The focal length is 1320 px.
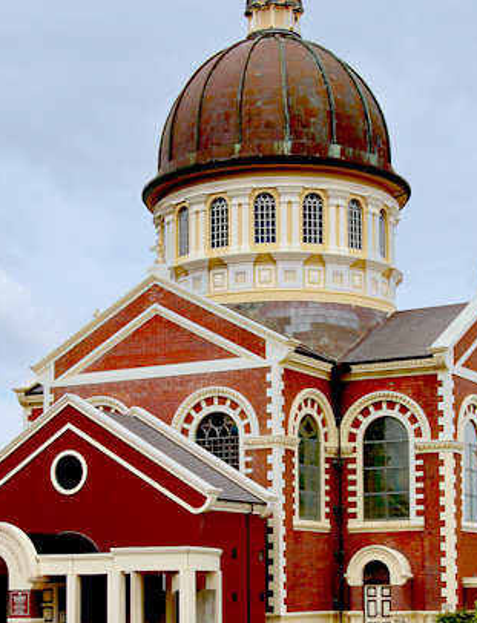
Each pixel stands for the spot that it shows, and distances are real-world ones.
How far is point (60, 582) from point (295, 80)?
21077mm

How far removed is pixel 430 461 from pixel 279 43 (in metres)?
17.4

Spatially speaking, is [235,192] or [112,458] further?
[235,192]

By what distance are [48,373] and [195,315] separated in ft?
21.5

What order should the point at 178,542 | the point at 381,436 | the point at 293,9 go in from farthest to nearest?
the point at 293,9 → the point at 381,436 → the point at 178,542

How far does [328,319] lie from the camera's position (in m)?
46.1

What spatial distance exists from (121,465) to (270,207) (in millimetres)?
14400

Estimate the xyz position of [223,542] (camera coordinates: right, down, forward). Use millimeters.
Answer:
(-425, 6385, 36283)

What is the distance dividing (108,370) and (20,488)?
24.1ft

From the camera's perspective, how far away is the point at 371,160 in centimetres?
4820

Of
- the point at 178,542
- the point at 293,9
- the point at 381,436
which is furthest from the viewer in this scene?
the point at 293,9

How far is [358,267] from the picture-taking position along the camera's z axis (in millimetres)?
47740

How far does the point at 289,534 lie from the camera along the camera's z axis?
39.7m

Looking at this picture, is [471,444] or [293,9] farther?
[293,9]

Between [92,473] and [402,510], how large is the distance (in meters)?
10.6

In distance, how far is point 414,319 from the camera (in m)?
46.4

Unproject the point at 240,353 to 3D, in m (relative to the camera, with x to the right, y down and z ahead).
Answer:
(0.05, 1.33, 41.51)

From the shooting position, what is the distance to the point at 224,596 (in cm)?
3641

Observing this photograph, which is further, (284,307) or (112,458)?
(284,307)

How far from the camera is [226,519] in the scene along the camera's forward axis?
36.5 meters

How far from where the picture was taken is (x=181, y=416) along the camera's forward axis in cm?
4242

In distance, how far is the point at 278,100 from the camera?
47.6m

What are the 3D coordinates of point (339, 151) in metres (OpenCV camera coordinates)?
(3.62, -5.72, 47.35)
